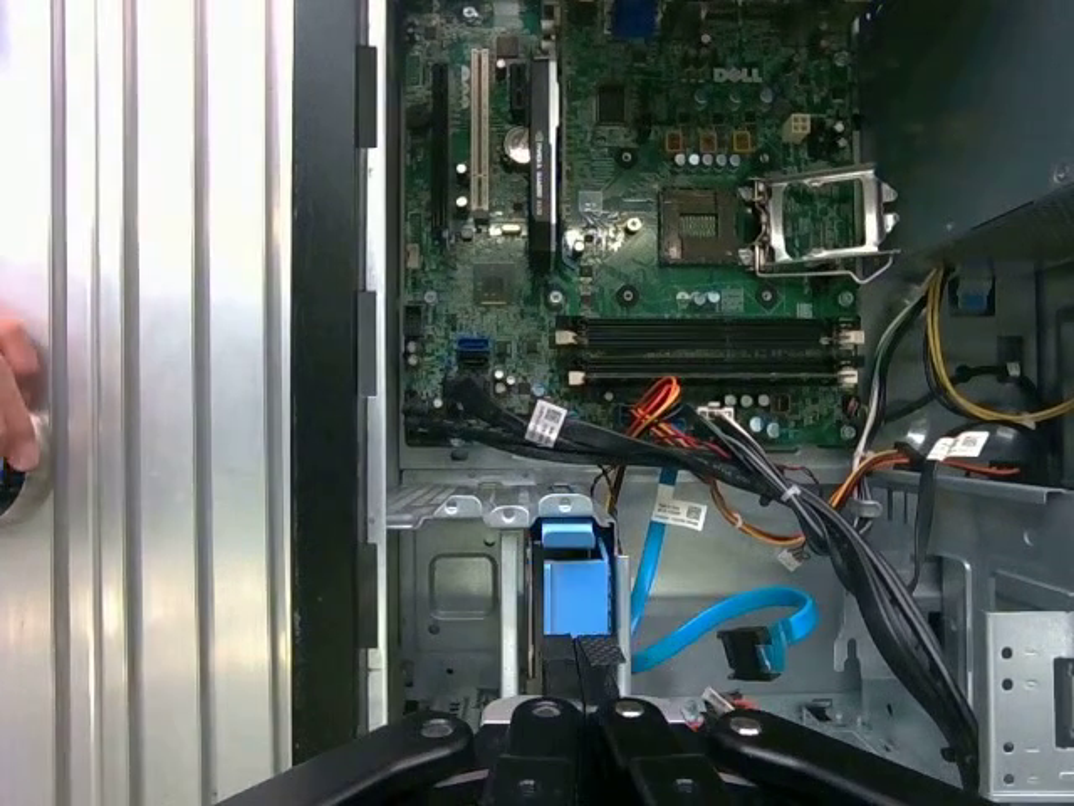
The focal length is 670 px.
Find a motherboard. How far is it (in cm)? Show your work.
Position in the image: (598, 146)
Endpoints: (403, 225), (865, 225)
Span in pixels = 865 - 403 = 462 px
True span ≈ 24.6 cm
Depth = focal length · true span / span in pixels = 670 · 24.6 / 462 = 35.7 cm
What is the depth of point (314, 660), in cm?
19.5
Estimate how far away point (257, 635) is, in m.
0.372
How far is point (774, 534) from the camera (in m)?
0.368
